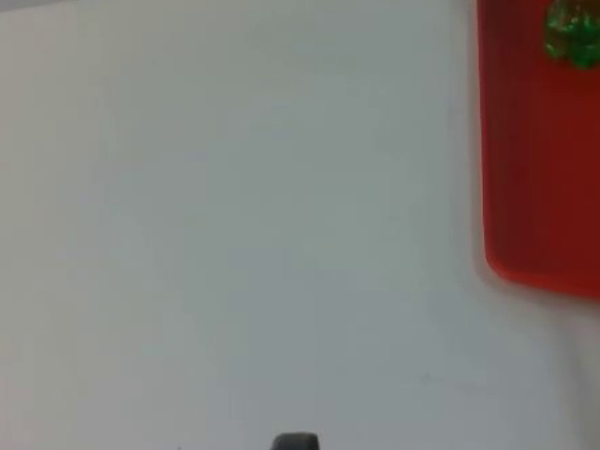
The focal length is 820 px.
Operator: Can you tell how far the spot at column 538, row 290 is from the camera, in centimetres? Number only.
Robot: 48.6
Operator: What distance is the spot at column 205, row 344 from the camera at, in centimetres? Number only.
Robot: 48.1
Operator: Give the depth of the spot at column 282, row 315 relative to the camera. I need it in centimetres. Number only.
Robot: 49.0
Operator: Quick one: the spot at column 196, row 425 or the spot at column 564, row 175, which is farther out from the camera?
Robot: spot at column 564, row 175
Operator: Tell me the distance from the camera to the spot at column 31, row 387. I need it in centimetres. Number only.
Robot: 47.2
